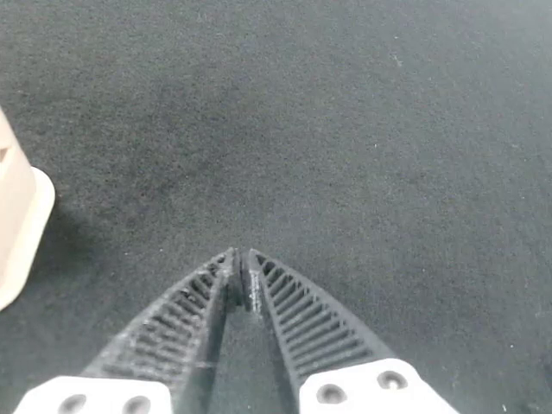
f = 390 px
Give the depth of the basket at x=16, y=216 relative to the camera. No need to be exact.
15 centimetres.
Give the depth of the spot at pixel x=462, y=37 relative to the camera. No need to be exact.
29 centimetres.
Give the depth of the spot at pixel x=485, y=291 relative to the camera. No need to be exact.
20 centimetres.
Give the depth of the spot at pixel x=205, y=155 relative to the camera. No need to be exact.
20 centimetres.
